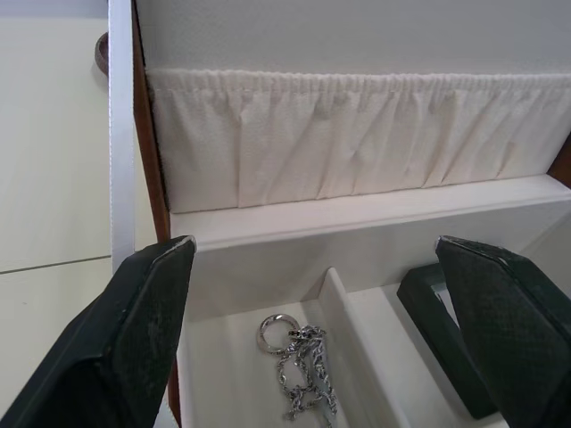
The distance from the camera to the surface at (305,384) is 16 cm.
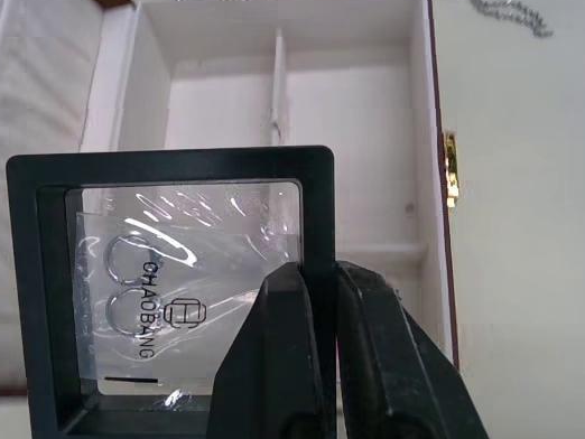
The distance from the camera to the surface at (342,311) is 9 cm.
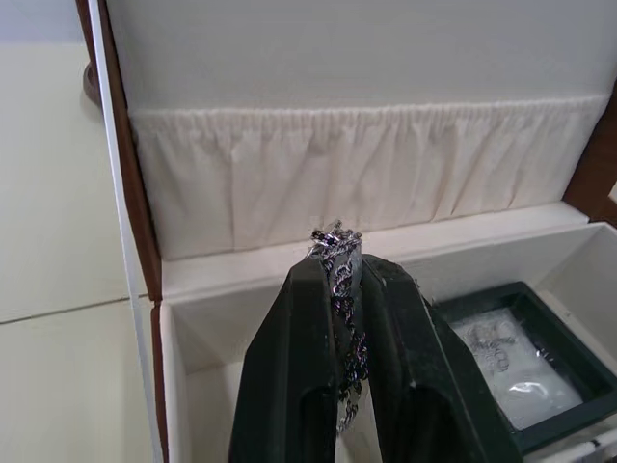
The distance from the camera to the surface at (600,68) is 18 cm.
